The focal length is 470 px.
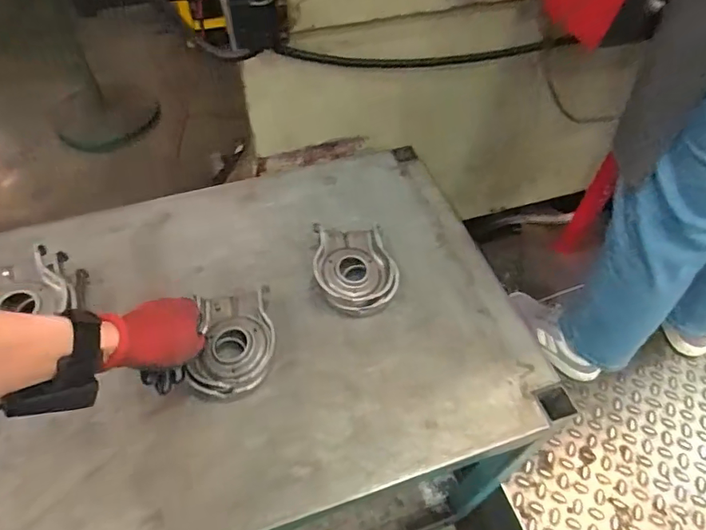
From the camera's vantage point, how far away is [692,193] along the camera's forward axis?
626 mm

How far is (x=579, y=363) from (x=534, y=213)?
0.45 metres

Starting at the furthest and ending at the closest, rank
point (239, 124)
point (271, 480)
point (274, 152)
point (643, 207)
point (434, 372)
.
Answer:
1. point (239, 124)
2. point (274, 152)
3. point (643, 207)
4. point (434, 372)
5. point (271, 480)

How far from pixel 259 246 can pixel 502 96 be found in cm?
53.7

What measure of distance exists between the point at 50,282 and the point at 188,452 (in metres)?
0.28

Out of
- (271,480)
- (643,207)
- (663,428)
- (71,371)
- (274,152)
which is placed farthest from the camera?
(663,428)

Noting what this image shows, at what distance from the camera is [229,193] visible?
0.74 m

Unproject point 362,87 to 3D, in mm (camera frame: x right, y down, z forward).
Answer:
(15, -289, 765)

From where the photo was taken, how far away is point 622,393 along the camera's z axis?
1007mm

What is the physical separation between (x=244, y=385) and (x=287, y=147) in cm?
45.4

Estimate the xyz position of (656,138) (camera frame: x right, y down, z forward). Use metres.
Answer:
(0.403, -0.168, 0.625)

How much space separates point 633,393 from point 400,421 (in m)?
0.73

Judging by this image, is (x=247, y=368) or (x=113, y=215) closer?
(x=247, y=368)

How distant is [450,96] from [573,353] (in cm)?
56.9

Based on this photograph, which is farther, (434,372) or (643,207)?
(643,207)

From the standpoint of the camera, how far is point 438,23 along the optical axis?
70.6 cm

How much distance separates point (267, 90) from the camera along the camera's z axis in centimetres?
72.4

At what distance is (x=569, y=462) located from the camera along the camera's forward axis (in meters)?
0.93

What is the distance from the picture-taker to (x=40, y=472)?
0.50 m

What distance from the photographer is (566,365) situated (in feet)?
3.36

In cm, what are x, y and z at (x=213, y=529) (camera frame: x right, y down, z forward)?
(-13.7, 26.0, 46.2)

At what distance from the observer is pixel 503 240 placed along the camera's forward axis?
4.242ft

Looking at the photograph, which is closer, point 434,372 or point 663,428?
point 434,372
